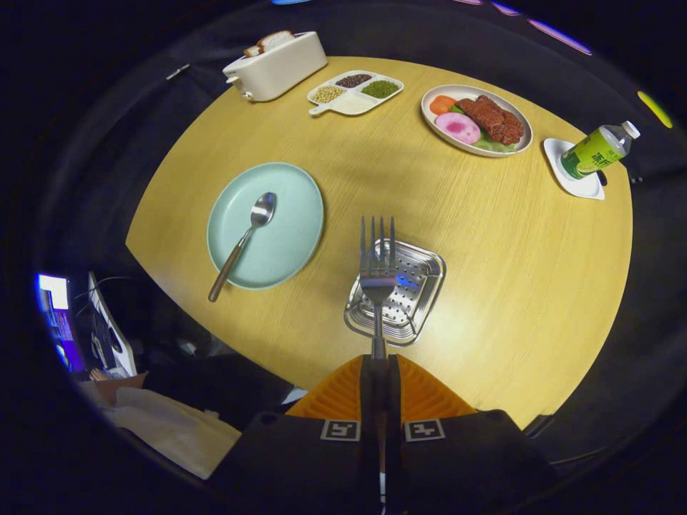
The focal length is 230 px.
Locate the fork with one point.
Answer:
[377,275]

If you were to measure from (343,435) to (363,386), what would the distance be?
0.041 m

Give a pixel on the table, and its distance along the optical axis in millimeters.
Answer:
[527,272], 251 millimeters

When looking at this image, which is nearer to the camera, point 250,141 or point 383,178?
point 383,178

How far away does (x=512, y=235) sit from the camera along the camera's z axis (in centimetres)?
26.3

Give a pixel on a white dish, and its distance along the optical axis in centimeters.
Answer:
(477, 120), 26.6 centimeters

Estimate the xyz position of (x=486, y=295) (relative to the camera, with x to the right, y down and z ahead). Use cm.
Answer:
(18.7, 5.7, 26.3)

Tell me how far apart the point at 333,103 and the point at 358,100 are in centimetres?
4.5

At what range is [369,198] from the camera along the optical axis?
31.5 centimetres

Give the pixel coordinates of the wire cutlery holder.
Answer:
(413, 290)

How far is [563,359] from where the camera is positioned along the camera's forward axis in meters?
0.213

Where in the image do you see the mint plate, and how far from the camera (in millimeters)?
[291,229], 329 millimeters

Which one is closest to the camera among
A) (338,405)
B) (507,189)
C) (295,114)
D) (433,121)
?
(338,405)

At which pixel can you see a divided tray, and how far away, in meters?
[354,93], 0.334 meters

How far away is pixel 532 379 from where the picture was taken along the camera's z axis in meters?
0.225

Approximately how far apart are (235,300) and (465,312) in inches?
13.35

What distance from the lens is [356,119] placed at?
33.8 cm

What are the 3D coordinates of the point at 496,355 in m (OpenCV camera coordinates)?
(0.208, 0.159, 0.249)

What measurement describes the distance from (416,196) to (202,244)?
36.6 centimetres

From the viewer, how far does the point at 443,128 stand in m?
0.290

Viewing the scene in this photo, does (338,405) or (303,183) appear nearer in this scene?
(338,405)

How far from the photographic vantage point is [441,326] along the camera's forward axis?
0.274 meters

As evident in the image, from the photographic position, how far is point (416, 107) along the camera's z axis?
1.044 feet
